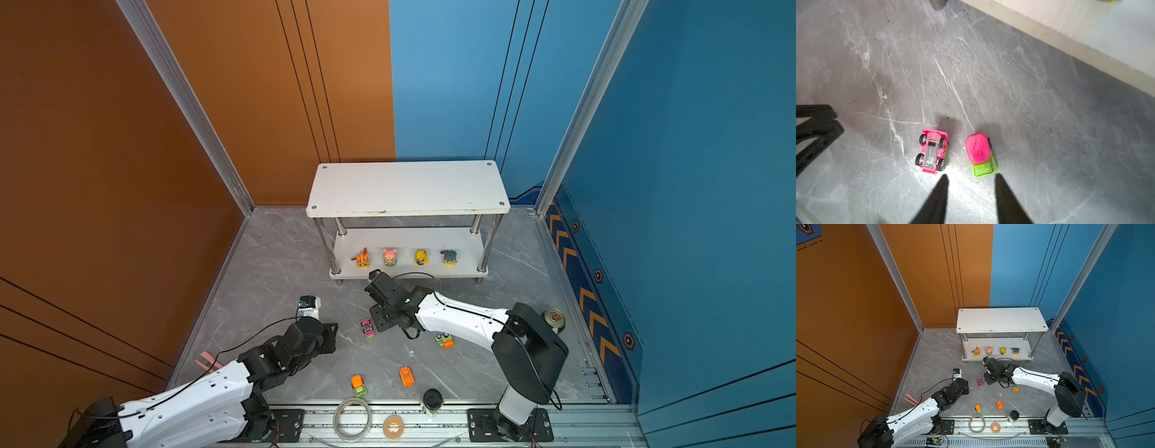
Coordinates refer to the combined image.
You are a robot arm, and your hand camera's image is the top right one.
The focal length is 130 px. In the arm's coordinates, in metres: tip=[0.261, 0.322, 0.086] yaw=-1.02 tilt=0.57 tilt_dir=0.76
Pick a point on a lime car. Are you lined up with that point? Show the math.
Lime car: at (979, 155)
Spot straight below the gripper: (974, 162)
Error right in the picture: about 0.005 m
Error up in the picture: about 0.008 m
Picture right, in the arm's axes = (cos(yaw), sin(yaw)) = (cos(-1.02), sin(-1.02)) = (0.523, -0.852)
Picture up, in the arm's axes = (-sin(yaw), cos(yaw)) = (0.852, 0.523)
Move = error right * picture right + error up * picture up = 0.005 * (0.523, -0.852) + 0.008 * (0.852, 0.523) = (0.009, 0.000) m
Goal = tip + move = (0.261, 0.322) + (0.009, 0.000) = (0.270, 0.322) m
Length of the move = sqrt(0.009^2 + 0.000^2) = 0.009 m
Lined up (within 0.02 m)? 0.009 < 0.02, so yes
